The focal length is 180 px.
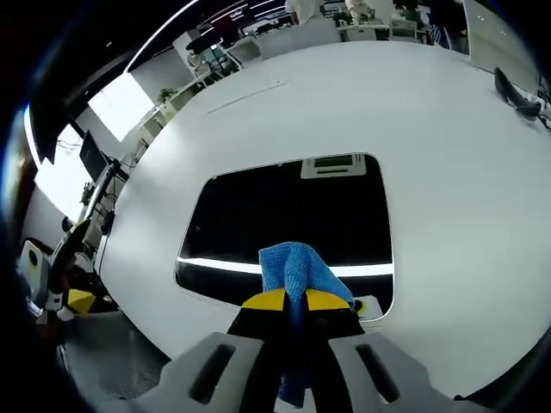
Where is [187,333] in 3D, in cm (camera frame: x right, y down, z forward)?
(-10.7, 13.8, 14.4)

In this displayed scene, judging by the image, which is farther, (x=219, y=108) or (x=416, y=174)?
(x=219, y=108)

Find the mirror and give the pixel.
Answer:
[275, 220]

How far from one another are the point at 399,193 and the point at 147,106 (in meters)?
5.021

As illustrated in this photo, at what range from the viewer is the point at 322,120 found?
23.9 cm

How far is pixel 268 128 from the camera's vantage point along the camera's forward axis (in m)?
0.277

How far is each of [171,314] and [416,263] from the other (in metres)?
0.262

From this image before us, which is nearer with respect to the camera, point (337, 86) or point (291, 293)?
point (291, 293)

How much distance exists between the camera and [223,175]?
0.804 feet

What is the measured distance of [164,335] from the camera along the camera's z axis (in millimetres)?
150

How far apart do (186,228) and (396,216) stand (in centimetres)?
25.1

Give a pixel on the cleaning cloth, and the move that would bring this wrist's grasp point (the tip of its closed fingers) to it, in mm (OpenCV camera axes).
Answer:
(298, 268), offset (-3, -19, -20)

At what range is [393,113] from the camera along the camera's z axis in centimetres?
20.4

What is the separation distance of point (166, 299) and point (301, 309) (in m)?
0.193

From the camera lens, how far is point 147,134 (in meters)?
2.863

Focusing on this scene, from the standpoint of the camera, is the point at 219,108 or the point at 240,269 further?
the point at 219,108

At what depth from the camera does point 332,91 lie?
28.5 cm

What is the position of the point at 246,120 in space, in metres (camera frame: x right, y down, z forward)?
(-0.075, -0.176, 0.325)

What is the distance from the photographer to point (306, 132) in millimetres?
234
